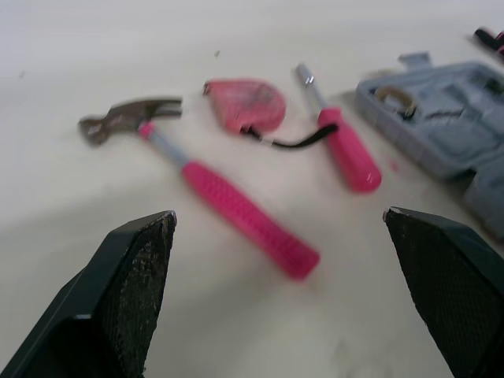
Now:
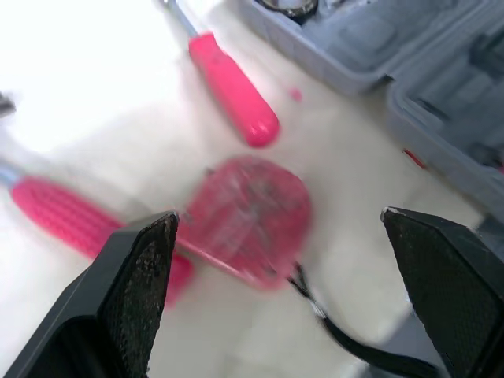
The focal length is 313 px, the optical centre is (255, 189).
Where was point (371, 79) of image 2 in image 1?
[460, 168]
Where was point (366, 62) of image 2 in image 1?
[452, 158]
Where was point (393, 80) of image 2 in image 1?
[476, 173]
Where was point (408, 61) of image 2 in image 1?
[486, 164]
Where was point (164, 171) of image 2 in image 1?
[295, 188]
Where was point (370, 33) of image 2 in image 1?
[452, 141]
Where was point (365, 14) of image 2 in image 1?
[447, 129]
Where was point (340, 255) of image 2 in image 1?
hidden
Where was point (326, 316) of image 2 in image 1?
hidden
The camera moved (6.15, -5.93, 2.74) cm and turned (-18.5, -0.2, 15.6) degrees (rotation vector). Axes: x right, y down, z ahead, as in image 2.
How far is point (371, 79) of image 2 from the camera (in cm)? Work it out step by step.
Match in image 1: (460, 168)
Lens distortion: small
With the camera's turn undone = (460, 168) rotated by (18.5, 0.2, -15.6) degrees = (455, -2)
Parallax in x = 455 - 371 = 84 px
Pixels from centre = 455 - 255 = 200 px
Depth = (focal length · move right - pixels from centre · move ahead) / parallax = (313 · 6.15 - 200 · 2.74) / 84 = (1924.95 - 548) / 84 = 1376.95 / 84 = 16.4 cm
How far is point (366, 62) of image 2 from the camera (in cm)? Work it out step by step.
Match in image 1: (452, 158)
Lens distortion: small
With the camera's turn undone = (452, 158) rotated by (18.5, 0.2, -15.6) degrees = (445, -12)
Parallax in x = 445 - 366 = 79 px
Pixels from centre = 445 - 255 = 190 px
Depth = (focal length · move right - pixels from centre · move ahead) / parallax = (313 · 6.15 - 190 · 2.74) / 79 = (1924.95 - 520.6) / 79 = 1404.35 / 79 = 17.8 cm
